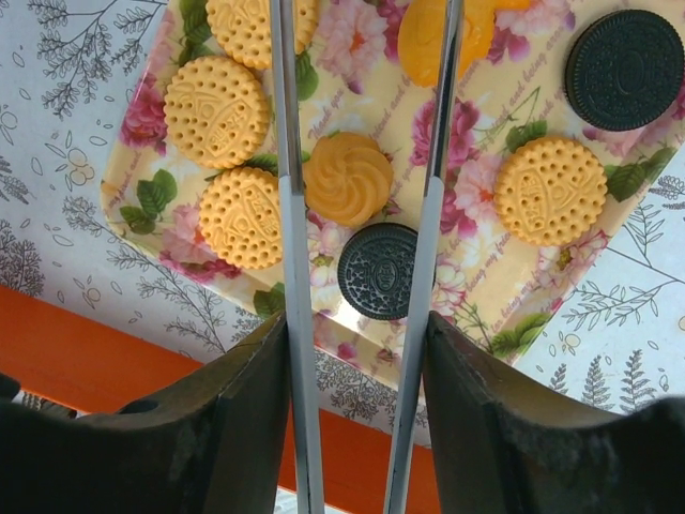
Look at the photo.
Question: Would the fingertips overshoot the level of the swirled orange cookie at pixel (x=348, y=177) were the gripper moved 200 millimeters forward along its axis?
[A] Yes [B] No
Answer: A

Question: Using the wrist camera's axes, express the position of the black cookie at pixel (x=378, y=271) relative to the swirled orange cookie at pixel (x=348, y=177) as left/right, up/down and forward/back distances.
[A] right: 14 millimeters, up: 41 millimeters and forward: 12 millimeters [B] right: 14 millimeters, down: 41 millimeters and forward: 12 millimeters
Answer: B

